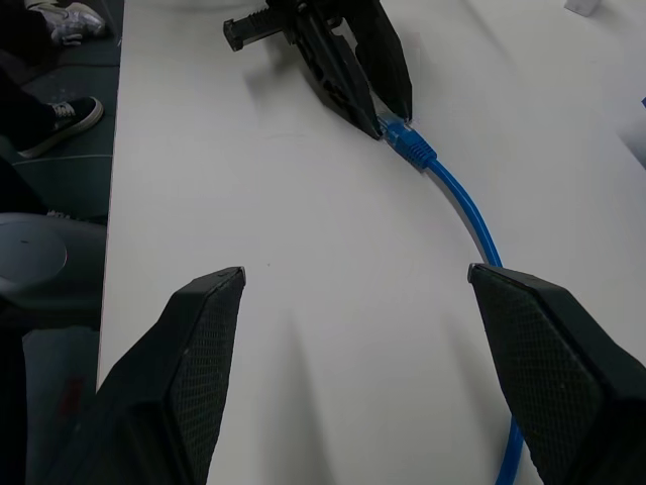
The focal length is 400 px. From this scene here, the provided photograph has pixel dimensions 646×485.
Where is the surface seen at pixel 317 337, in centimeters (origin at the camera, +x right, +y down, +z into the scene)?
(-0.1, 4.0, 17.0)

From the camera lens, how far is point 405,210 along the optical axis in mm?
198

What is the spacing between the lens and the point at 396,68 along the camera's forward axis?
0.208m

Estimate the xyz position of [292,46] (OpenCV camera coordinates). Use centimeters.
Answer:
(-1.7, -12.5, 25.0)

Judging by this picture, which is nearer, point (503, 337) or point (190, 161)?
point (503, 337)

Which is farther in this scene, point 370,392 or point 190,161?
point 190,161

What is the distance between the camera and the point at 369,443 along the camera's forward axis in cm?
15.2

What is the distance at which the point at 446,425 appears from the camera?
153 mm

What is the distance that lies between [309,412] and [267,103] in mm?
168

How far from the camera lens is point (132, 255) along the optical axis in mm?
189

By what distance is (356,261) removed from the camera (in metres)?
0.186

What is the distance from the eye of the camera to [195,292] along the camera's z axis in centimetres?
7.9

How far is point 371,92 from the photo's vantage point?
0.227m

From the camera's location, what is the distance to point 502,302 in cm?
8.8

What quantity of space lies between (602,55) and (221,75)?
0.242m

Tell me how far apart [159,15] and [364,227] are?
0.206m

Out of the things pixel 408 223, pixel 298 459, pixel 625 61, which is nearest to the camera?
pixel 298 459

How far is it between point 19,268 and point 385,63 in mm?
303

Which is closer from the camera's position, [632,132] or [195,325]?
[195,325]

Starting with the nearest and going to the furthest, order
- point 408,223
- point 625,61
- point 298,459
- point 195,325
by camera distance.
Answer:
point 195,325 → point 298,459 → point 408,223 → point 625,61

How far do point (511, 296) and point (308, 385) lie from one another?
10.2 centimetres

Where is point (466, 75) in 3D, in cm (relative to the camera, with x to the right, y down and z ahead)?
(9.0, -10.4, 24.1)
